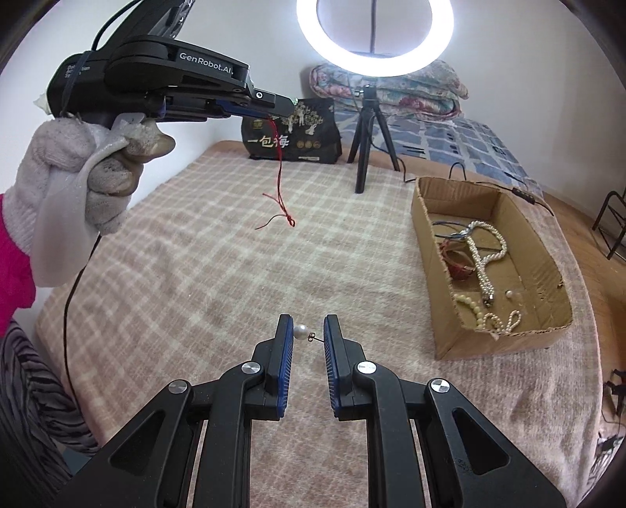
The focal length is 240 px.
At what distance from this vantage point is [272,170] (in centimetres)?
50.1

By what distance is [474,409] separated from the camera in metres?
0.050

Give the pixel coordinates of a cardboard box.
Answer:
[548,269]

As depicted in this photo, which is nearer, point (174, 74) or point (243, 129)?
point (174, 74)

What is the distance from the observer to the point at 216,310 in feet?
0.848

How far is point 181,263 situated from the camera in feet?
1.036

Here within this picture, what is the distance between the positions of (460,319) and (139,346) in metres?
0.334

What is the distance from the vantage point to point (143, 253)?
0.341m

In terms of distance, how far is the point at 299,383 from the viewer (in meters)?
0.197

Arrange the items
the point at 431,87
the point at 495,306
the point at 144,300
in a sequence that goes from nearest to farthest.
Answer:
1. the point at 495,306
2. the point at 144,300
3. the point at 431,87

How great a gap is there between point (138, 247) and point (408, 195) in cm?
49.0

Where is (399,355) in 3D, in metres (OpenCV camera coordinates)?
(0.086, 0.090, 0.204)

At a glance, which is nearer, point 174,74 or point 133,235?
point 174,74

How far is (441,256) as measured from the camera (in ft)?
0.667

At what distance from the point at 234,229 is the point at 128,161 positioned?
25.5 cm

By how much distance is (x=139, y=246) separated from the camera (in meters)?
0.356

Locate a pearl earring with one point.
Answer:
[301, 332]

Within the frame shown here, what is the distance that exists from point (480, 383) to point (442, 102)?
112.8cm

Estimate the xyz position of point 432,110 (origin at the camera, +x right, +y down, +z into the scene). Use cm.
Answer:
(56.7, -68.4, 83.7)
